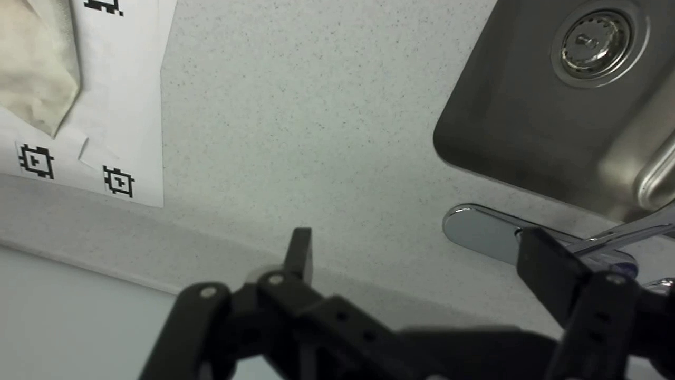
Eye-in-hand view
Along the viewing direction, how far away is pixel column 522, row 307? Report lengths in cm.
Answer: ~55.1 cm
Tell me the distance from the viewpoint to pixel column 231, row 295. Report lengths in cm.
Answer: ~11.3 cm
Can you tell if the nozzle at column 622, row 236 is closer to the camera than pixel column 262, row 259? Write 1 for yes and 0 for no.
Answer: 1
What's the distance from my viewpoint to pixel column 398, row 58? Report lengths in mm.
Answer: ~387 mm
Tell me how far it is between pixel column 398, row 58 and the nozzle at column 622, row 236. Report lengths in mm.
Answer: ~265 mm
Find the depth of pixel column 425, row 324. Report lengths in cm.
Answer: ~52.1 cm
